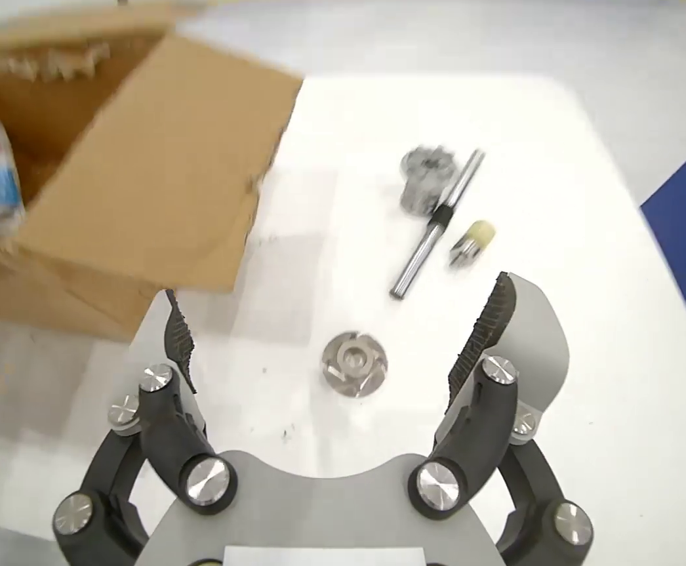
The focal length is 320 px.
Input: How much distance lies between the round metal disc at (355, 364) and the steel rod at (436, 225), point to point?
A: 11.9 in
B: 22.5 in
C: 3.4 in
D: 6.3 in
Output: D
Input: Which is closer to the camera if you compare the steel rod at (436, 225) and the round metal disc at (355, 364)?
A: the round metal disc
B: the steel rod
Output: A
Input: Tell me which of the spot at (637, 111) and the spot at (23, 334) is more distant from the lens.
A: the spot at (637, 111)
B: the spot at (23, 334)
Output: A
